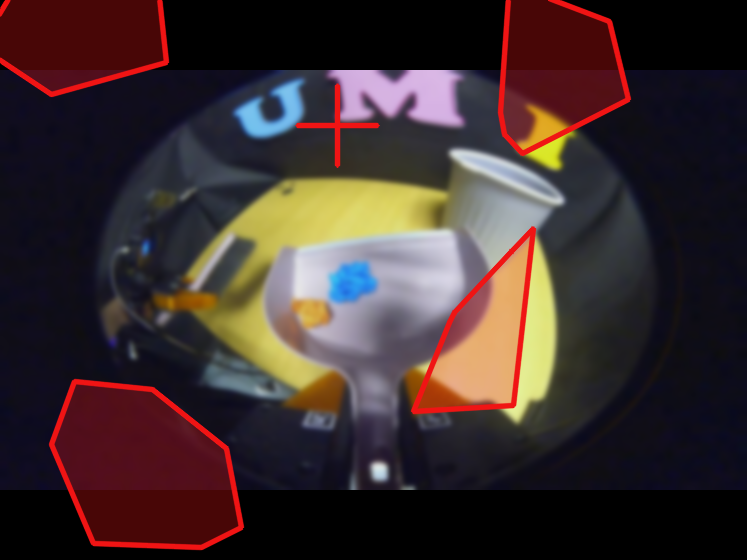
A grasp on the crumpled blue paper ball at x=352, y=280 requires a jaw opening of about 2 inches.
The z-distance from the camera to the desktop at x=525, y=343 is 10 inches.
